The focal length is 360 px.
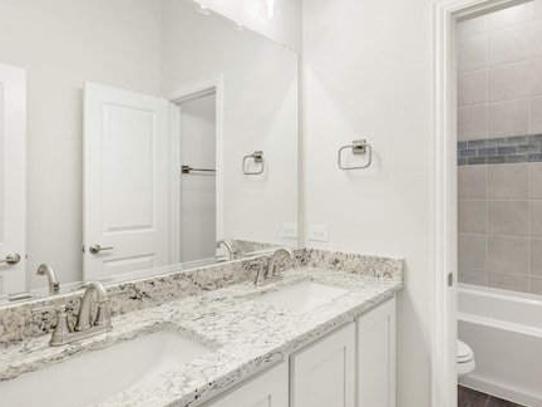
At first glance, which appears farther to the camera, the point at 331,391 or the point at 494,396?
the point at 494,396

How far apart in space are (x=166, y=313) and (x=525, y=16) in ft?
10.7

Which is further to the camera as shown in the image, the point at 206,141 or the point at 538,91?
the point at 538,91

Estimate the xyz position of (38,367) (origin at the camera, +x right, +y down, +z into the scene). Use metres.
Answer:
(-0.54, 0.38, 0.87)

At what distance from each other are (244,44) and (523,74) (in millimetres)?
2300

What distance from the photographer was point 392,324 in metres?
1.53

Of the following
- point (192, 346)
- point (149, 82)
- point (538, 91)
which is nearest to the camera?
point (192, 346)

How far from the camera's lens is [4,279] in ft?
3.36

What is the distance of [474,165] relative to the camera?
2.89 meters

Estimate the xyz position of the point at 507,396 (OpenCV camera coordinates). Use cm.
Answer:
(150, 122, 214)

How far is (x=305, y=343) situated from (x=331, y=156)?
107cm

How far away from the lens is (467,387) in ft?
7.57

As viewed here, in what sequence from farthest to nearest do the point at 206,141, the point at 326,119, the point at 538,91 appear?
the point at 538,91, the point at 326,119, the point at 206,141

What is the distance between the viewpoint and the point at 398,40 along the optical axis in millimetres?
1606

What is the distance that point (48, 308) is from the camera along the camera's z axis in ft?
3.41

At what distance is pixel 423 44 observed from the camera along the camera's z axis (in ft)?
5.01

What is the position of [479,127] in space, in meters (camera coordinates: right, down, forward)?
(1.76, -0.64, 2.88)

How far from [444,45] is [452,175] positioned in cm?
54

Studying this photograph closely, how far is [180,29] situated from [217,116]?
1.20ft

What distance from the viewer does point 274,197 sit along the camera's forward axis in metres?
1.88

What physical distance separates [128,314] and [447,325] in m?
1.26

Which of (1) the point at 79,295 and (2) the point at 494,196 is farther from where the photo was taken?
(2) the point at 494,196

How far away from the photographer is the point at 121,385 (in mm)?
994
